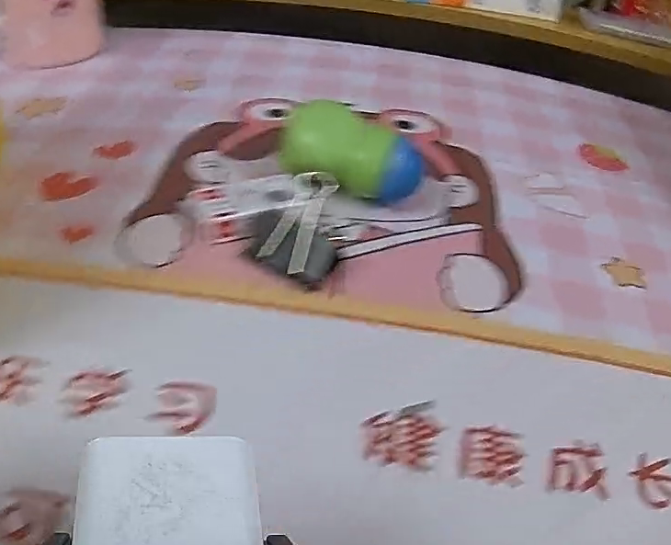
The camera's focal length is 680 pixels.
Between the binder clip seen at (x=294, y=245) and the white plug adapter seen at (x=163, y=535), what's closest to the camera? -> The white plug adapter
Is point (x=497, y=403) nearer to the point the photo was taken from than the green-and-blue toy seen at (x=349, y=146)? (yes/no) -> Yes
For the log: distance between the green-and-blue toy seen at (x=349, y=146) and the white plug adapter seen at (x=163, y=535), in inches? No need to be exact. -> 11 in
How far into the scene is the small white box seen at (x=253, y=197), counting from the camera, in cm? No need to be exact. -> 35 cm
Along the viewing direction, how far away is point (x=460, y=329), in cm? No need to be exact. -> 31 cm
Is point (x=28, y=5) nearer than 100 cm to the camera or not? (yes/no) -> Yes
